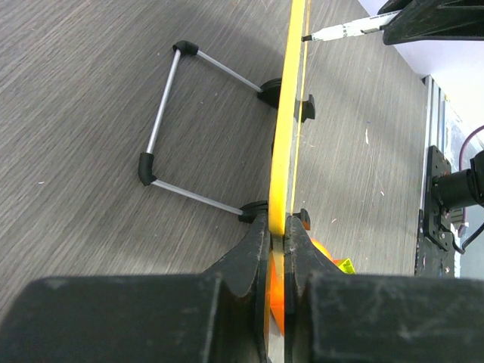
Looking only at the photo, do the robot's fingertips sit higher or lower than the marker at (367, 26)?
Lower.
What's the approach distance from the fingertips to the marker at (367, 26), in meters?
About 0.136 meters.
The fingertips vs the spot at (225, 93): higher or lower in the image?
Lower.
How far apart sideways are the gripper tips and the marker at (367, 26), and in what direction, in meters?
Right by 0.060 meters.
